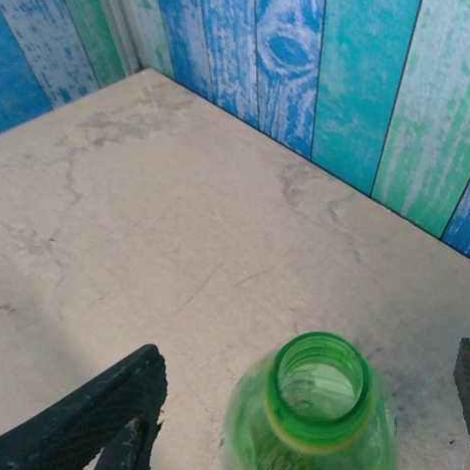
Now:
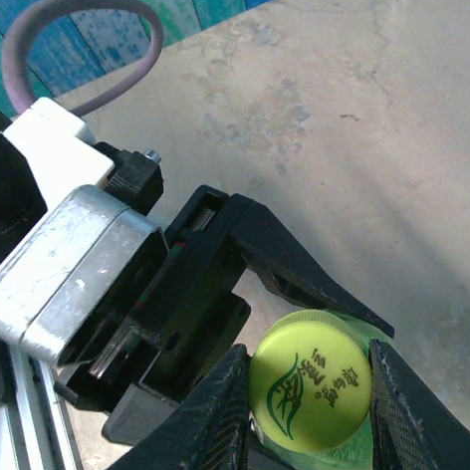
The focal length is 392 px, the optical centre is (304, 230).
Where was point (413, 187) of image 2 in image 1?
hidden
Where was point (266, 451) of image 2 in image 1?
moved
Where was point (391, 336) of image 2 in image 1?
moved
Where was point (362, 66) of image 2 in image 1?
[39, 233]
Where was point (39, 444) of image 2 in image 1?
out of view
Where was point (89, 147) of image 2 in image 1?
moved
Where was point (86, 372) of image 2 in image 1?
moved
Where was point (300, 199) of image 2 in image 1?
out of view
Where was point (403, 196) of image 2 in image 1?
hidden
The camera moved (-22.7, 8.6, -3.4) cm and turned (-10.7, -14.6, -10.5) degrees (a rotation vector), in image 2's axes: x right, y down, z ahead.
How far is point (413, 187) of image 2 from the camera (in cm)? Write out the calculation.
Match in image 1: hidden, so can't triangulate
Depth ≈ 38.8 cm
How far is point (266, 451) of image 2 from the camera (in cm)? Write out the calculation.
Match in image 1: it moved, so can't triangulate
Depth ≈ 13.8 cm
